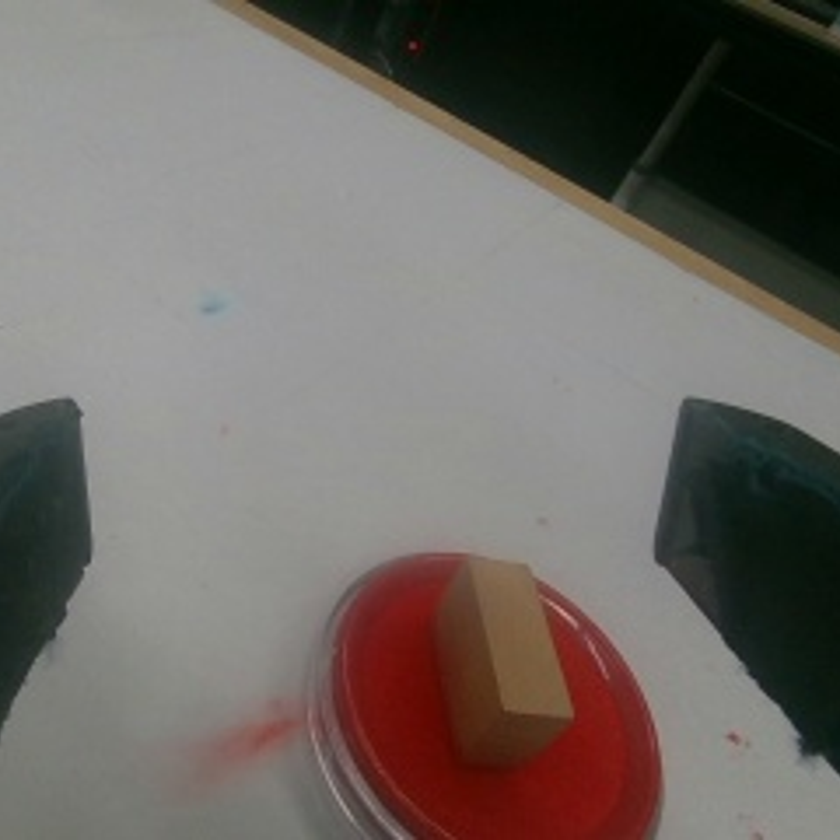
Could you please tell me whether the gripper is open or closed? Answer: It is open.
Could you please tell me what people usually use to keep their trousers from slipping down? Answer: A belt
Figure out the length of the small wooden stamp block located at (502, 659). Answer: Looks like 3.9 cm.
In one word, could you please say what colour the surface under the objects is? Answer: White
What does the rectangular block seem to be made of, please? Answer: Wood
